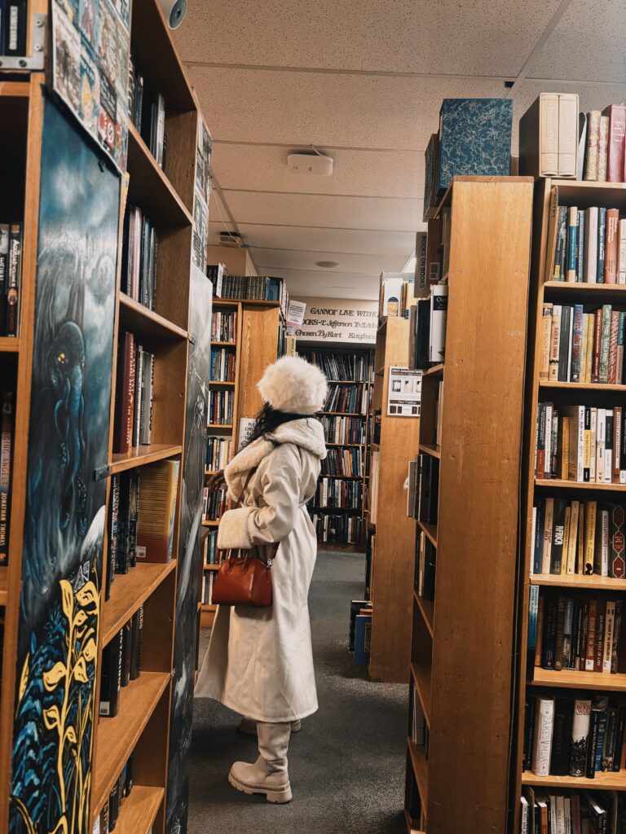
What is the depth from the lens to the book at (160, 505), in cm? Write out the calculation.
Edges: (160, 462), (156, 563)
Actual size across the view ≈ 25.0 cm
Size in the image = √((160 - 156)² + (563 - 462)²) = 101 px
Focal length ≈ 640 px
Distance from the camera = focal length × actual size / size in the image = 640 × 25.0 / 101 = 158.4 cm
